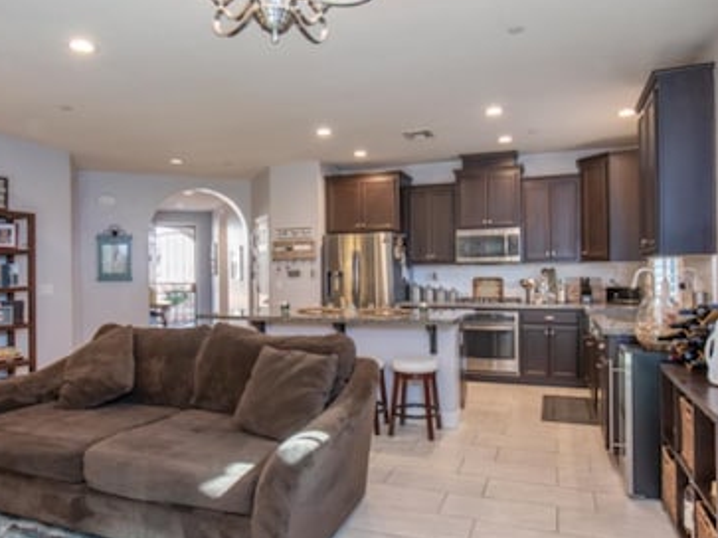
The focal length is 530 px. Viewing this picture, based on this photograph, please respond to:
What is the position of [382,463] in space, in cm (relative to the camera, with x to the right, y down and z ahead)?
(16, 131, 357)

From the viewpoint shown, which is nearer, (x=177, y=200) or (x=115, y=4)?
(x=115, y=4)

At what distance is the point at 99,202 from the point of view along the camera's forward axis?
7.15m

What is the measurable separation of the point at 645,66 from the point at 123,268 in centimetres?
643

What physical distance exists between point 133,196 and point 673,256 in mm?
6546

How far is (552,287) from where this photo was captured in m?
6.38

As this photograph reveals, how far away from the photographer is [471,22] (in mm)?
2982

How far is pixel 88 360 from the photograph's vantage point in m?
3.26

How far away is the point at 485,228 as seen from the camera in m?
6.36

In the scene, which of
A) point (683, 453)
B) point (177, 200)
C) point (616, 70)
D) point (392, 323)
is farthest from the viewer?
point (177, 200)

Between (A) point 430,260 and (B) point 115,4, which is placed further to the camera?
(A) point 430,260

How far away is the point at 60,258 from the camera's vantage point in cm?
593

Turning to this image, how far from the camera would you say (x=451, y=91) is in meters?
4.16

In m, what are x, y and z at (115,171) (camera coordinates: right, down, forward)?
(-3.30, -1.32, 7.19)

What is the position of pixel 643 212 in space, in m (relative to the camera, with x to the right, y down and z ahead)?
(2.00, -0.39, 3.75)

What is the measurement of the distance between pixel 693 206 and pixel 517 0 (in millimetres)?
1628

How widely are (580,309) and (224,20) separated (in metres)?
4.58

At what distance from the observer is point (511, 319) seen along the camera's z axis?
603 centimetres

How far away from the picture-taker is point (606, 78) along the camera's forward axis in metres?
3.88

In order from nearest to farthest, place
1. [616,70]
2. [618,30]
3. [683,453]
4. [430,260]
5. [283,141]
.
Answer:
[683,453] < [618,30] < [616,70] < [283,141] < [430,260]

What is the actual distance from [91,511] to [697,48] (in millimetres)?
4299

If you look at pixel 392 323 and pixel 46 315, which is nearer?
pixel 392 323

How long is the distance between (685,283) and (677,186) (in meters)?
0.75
